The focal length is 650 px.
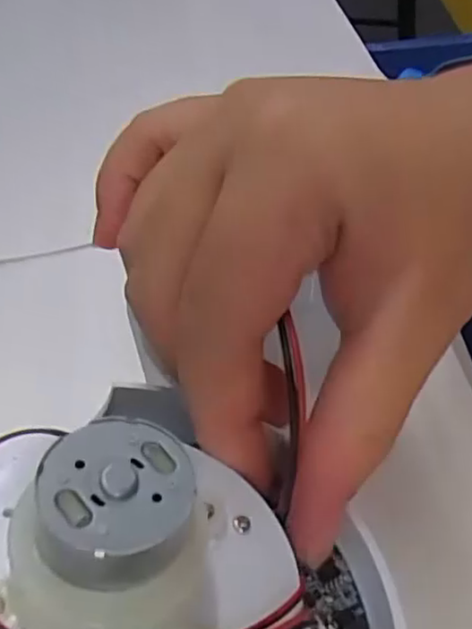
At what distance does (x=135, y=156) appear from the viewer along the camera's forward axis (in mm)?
174

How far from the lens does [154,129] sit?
0.172 m

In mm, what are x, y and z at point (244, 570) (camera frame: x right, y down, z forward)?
(2, 46, 119)

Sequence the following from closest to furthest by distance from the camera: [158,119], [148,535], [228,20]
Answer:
[148,535]
[158,119]
[228,20]

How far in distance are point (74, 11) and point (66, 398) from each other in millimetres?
474

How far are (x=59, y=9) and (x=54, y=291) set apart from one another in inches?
17.15

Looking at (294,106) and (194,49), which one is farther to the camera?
(194,49)

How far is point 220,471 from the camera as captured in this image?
134mm

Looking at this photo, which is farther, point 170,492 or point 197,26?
point 197,26

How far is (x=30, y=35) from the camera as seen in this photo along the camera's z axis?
2.294 ft

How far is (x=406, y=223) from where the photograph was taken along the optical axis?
0.416 feet

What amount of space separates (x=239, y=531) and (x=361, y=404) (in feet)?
0.112

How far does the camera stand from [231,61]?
0.715 meters

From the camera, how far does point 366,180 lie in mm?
122

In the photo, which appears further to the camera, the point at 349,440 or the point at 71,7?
the point at 71,7

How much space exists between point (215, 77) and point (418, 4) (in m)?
0.816

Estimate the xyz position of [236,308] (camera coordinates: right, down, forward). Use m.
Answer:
(0.000, -0.001, 0.123)

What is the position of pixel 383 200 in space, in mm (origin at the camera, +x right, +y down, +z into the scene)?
(29, -22, 124)

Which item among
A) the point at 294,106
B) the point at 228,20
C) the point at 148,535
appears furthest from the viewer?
the point at 228,20

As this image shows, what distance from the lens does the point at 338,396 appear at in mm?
133

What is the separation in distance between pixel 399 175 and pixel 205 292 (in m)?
0.044

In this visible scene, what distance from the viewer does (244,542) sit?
0.124 m

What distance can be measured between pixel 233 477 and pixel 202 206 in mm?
55
